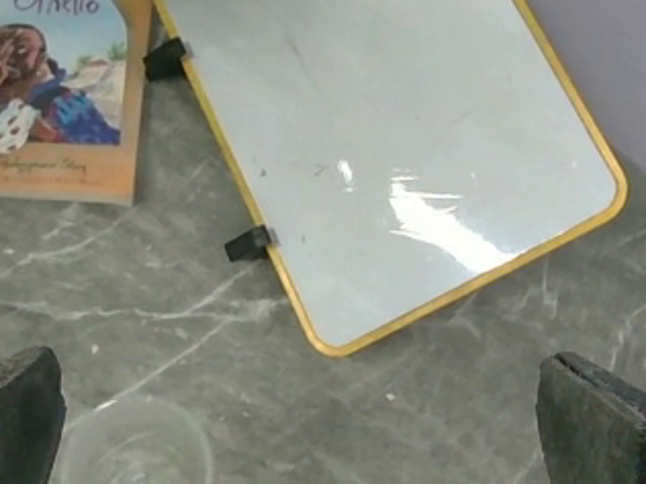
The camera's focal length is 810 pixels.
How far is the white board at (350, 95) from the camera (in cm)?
50.6
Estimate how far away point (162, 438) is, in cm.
32.9
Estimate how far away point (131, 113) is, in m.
0.549
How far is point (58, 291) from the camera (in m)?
0.509
